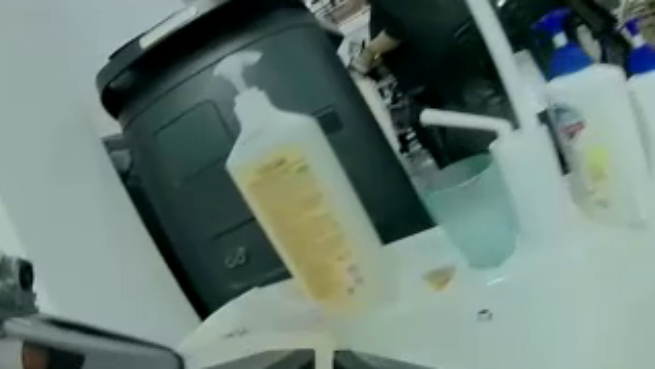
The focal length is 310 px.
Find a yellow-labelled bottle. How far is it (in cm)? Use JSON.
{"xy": [283, 165], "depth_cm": 28.9}
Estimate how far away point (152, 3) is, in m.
2.299
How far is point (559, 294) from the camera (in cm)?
24.8
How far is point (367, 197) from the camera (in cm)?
59.5
